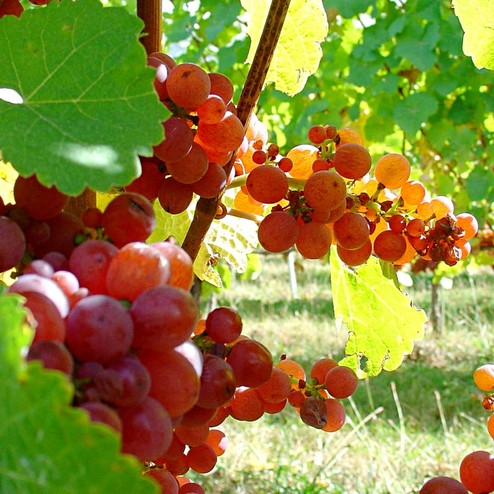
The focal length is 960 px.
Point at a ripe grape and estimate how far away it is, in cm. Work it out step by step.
Position in the image: (171, 380)
Opposite edges: (153, 350), (189, 409)
Span in pixels = sqrt((189 - 153)^2 + (409 - 350)^2) = 69 px
Actual span: about 1.6 cm
Depth = focal length * actual span / span in pixels = 960 * 1.6 / 69 = 22.3 cm
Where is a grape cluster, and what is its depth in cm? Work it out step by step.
Position in the image: (350, 203)
Opposite edges: (248, 175), (472, 236)
Span in pixels = sqrt((472 - 248)^2 + (236 - 175)^2) = 232 px
Actual span: about 7.9 cm
Depth = focal length * actual span / span in pixels = 960 * 7.9 / 232 = 32.7 cm
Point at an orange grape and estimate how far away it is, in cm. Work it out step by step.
Position in the image: (267, 184)
Opposite edges: (247, 178), (288, 189)
Span in pixels = sqrt((288 - 247)^2 + (189 - 178)^2) = 42 px
Actual span: about 1.4 cm
Depth = focal length * actual span / span in pixels = 960 * 1.4 / 42 = 32.0 cm
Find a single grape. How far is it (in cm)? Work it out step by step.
Position in the image: (99, 330)
Opposite edges: (96, 361), (101, 295)
Span in pixels = sqrt((101 - 96)^2 + (361 - 295)^2) = 66 px
Actual span: about 1.4 cm
Depth = focal length * actual span / span in pixels = 960 * 1.4 / 66 = 20.4 cm
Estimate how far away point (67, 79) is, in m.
0.250
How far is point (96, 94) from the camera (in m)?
0.248
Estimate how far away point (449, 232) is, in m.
0.325
